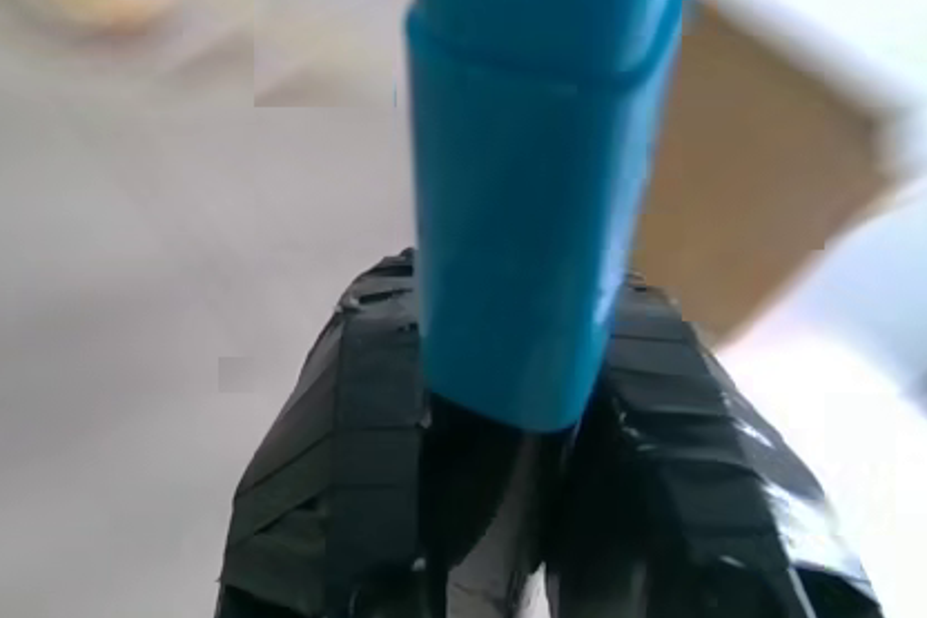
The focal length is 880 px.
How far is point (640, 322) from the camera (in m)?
0.074
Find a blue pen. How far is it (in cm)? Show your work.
Pixel: (542, 105)
Edge pixels: (410, 93), (655, 124)
Size in the image = sqrt((655 - 410)^2 + (124 - 93)^2) = 247 px
Real size ≈ 1.5 cm
Distance from the camera = focal length * real size / size in the image = 880 * 1.5 / 247 = 5.3 cm
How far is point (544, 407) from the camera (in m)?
0.062
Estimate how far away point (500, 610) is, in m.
0.078
